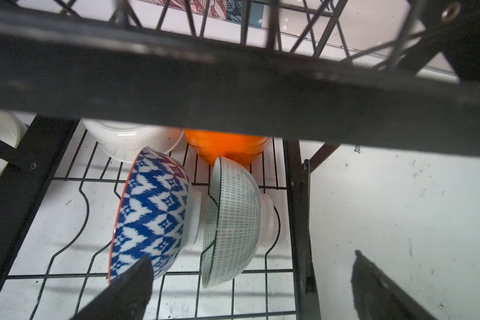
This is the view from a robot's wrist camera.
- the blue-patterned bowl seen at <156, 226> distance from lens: 14.5 cm
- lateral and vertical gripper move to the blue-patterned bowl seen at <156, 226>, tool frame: Left 6.8 cm, down 2.3 cm
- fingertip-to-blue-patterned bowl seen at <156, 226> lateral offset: Left 6.8 cm
